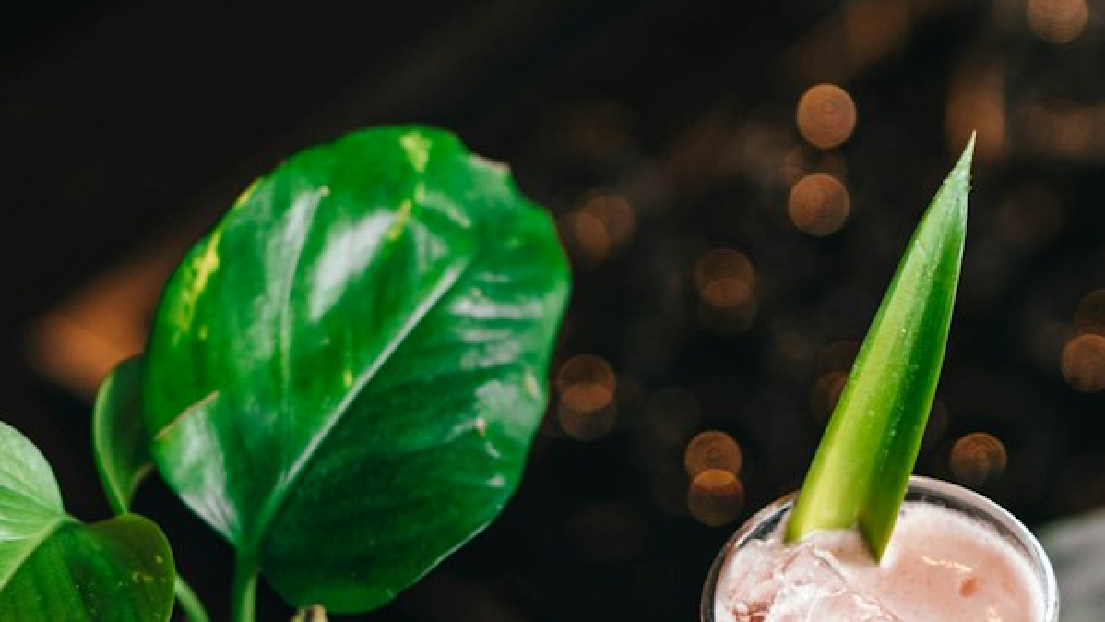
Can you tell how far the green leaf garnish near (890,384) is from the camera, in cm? The camera is separated from the green leaf garnish near (890,384) by 64.7 cm.
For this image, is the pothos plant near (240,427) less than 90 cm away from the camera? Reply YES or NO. YES.
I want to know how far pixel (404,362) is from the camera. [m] Pixel (404,362) lies at roughly 0.708 m from the camera.
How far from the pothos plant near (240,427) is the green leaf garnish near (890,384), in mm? Going straight from the green leaf garnish near (890,384) to the pothos plant near (240,427) covers 130 mm.
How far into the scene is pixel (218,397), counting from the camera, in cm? Looking through the camera, pixel (218,397) is about 69.6 cm away.
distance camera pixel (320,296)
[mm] Measured from the camera, pixel (320,296) is 706 mm away.
